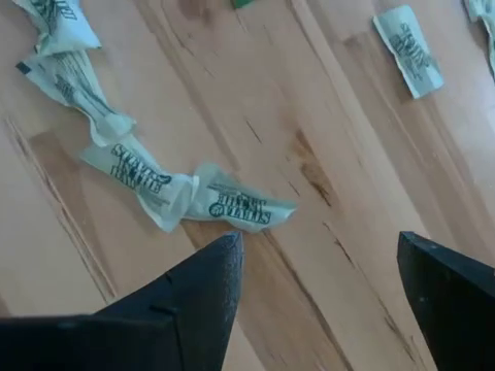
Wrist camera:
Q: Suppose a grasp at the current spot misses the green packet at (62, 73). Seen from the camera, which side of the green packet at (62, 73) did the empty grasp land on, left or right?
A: right
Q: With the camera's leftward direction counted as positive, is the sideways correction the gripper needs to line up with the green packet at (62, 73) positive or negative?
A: positive
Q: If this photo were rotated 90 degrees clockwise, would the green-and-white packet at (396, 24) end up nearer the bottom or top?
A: bottom
